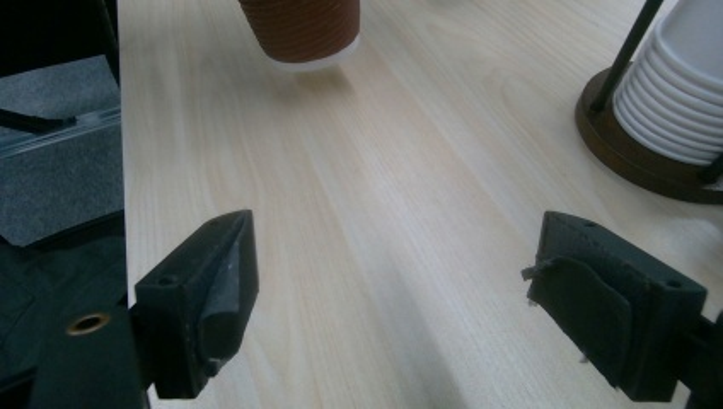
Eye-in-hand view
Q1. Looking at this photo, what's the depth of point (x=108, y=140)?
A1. About 114.6 cm from the camera.

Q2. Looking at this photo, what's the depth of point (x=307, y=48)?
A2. About 21.6 cm from the camera.

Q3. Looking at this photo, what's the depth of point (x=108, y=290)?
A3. About 29.2 cm from the camera.

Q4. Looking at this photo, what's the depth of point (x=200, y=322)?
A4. About 6.8 cm from the camera.

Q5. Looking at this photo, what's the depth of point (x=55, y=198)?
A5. About 103.0 cm from the camera.

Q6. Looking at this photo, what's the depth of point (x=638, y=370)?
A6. About 6.7 cm from the camera.

